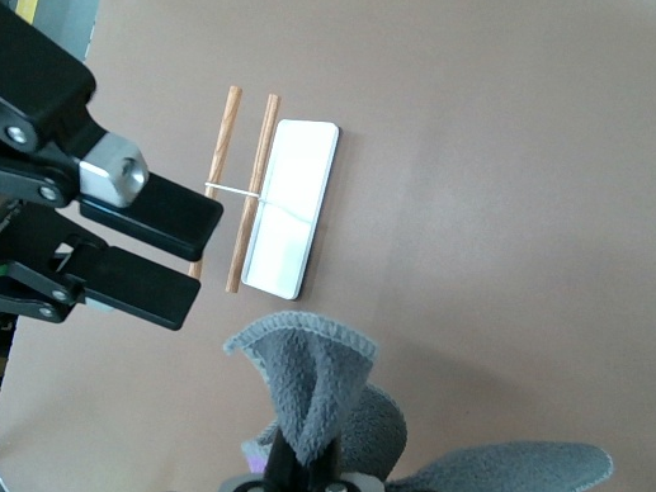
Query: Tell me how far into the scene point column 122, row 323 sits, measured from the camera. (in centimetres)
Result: Approx. 88.7 cm
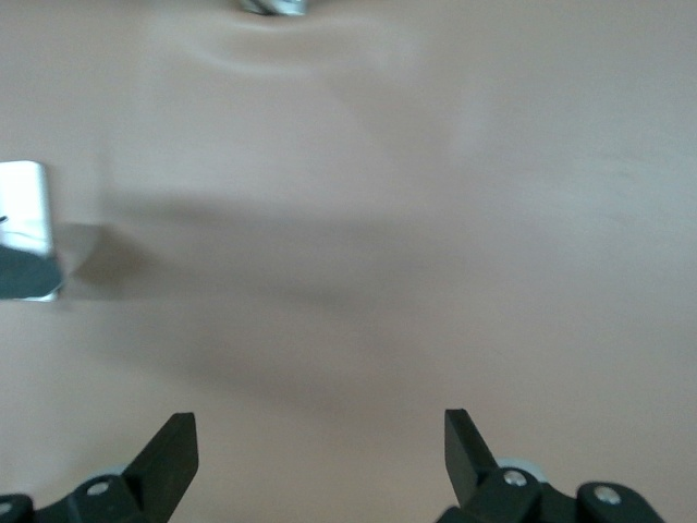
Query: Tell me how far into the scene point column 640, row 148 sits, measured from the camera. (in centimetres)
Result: Approx. 45.1 cm
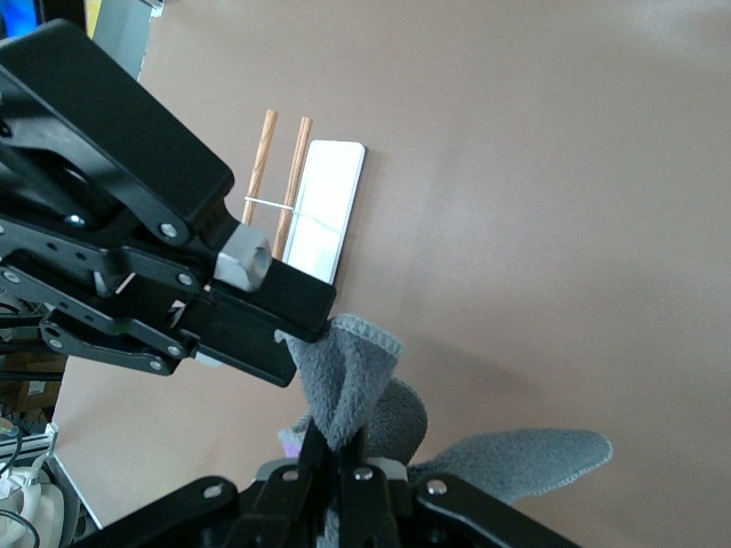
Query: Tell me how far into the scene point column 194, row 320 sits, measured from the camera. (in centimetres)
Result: Approx. 18.6 cm
